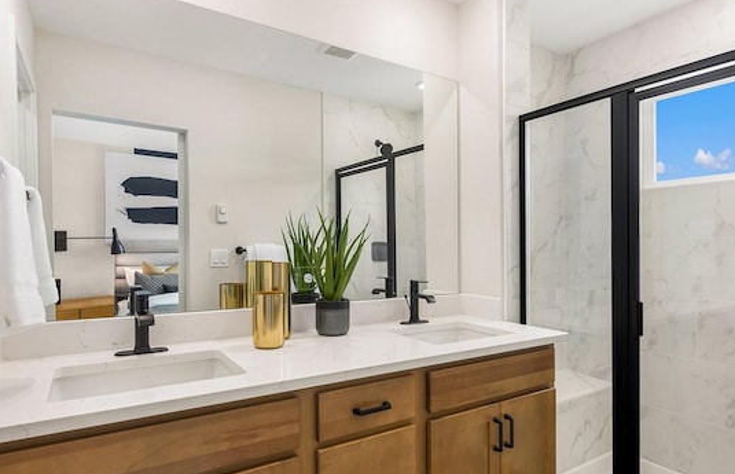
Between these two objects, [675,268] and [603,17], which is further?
[603,17]

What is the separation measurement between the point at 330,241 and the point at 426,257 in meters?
0.60

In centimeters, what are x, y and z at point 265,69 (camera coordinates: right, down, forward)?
(-40, -66, 180)

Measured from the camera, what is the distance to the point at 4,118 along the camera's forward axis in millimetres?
1261

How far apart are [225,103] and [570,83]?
7.57ft

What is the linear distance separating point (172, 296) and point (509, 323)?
139 centimetres

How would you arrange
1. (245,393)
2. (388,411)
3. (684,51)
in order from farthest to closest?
(684,51) → (388,411) → (245,393)

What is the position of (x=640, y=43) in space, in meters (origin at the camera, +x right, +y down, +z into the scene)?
(1.54, -1.09, 2.63)

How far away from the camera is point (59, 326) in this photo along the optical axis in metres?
1.37

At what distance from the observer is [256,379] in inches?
43.6

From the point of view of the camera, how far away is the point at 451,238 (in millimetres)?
2308

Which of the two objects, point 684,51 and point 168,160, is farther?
point 684,51

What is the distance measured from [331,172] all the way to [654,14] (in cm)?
203

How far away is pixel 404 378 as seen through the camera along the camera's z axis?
1346 mm

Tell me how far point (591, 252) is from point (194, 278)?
1696mm

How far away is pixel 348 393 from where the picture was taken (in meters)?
1.23

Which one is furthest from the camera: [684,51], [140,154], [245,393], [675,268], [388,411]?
[684,51]

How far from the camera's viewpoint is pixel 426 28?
2.26 metres

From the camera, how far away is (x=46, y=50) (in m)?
1.40

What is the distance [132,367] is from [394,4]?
6.12ft

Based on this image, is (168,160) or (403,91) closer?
(168,160)

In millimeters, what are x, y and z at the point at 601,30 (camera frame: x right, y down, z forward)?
(1354, -1193, 2705)

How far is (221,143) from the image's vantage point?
1700 mm
